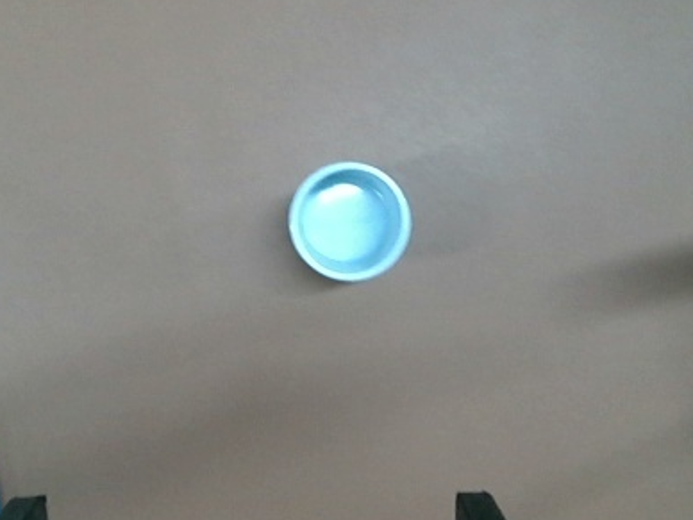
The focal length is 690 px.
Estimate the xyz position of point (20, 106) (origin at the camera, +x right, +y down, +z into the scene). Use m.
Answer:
(-0.297, -0.140, 0.607)

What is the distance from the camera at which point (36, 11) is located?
60.2 centimetres

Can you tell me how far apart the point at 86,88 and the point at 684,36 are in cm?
53.1

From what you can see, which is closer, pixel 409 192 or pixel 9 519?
pixel 9 519

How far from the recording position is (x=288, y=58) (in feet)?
2.01

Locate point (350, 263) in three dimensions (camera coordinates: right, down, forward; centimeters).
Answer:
(0.3, 0.3, 59.4)

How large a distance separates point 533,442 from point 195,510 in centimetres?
31.6

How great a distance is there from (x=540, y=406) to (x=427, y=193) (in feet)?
0.71

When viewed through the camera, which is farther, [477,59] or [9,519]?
[477,59]

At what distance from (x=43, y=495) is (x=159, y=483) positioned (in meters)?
0.11

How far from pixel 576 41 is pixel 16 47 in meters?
0.50

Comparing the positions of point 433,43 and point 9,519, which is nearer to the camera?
point 9,519

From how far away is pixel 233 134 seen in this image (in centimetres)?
61.4

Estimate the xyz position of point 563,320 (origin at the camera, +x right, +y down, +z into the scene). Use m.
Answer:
(0.193, 0.054, 0.633)

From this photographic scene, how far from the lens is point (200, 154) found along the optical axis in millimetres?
615

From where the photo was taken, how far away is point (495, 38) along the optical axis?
61.5 centimetres

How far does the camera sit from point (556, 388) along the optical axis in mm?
637

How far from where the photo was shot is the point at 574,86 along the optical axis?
61.9 cm

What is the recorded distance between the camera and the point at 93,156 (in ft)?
2.01

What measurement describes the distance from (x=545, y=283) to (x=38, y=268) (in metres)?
0.46

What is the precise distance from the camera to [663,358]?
637 millimetres
